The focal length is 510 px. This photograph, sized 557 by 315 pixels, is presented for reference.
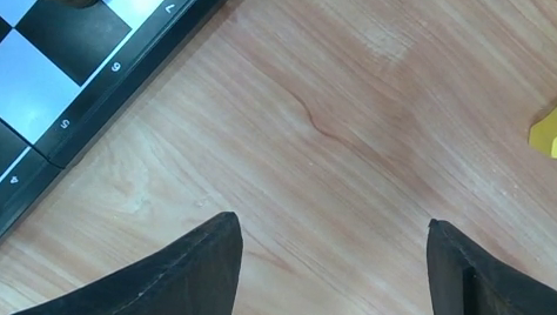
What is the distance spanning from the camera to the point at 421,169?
22.0 cm

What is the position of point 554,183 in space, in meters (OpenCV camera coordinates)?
(0.126, 0.012, 0.215)

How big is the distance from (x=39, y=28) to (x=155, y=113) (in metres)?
0.052

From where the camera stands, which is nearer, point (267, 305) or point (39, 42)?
point (39, 42)

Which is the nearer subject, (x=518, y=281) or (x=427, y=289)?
(x=518, y=281)

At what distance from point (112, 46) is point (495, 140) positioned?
163mm

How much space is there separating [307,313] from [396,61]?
126 millimetres

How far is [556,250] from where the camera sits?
22.3 cm

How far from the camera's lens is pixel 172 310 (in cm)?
9.6

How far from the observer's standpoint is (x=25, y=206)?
8.88 inches

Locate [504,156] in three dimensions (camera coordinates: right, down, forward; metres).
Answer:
(0.102, 0.000, 0.215)

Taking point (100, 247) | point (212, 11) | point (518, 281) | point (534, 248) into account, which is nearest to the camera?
point (518, 281)

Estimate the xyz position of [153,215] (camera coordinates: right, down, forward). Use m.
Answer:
(-0.055, 0.026, 0.238)

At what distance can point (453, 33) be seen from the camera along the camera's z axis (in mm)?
205

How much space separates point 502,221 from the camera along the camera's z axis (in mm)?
222

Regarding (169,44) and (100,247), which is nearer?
(169,44)

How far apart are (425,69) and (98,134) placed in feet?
0.458

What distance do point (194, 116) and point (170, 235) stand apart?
0.057m

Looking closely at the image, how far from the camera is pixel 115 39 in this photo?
20.4 cm

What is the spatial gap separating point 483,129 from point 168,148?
0.455 feet

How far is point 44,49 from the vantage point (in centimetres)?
20.8

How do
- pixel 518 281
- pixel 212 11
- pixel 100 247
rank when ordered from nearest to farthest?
1. pixel 518 281
2. pixel 212 11
3. pixel 100 247

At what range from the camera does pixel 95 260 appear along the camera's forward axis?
246 mm
